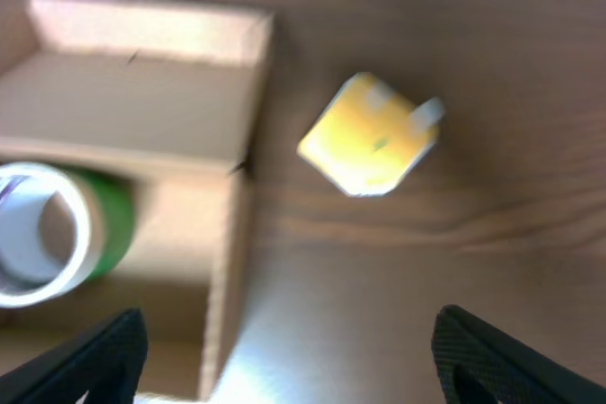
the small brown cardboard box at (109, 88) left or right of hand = left
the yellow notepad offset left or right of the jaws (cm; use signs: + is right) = 6.7
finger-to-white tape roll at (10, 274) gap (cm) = 25.6
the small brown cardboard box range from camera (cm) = 26.6
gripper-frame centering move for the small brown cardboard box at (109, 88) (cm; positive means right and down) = (-13.2, -3.6)
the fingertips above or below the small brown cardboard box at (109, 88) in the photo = below
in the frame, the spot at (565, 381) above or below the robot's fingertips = below
